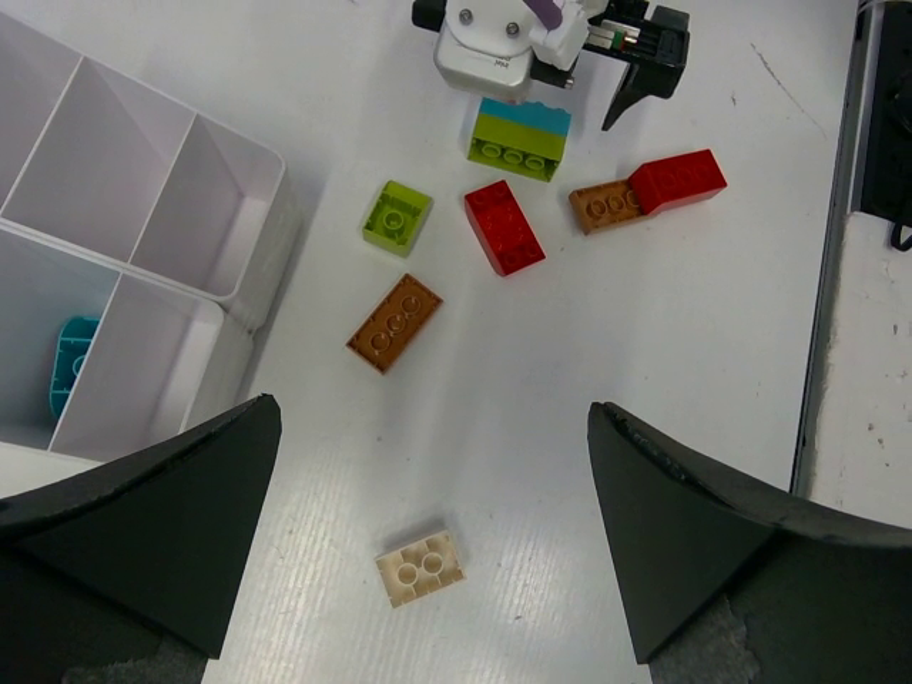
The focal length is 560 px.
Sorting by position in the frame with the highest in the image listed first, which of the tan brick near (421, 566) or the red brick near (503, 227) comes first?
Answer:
the red brick
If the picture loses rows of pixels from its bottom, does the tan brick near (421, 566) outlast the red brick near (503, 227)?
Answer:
no
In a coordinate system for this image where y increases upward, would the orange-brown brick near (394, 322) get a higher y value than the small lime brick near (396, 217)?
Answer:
no
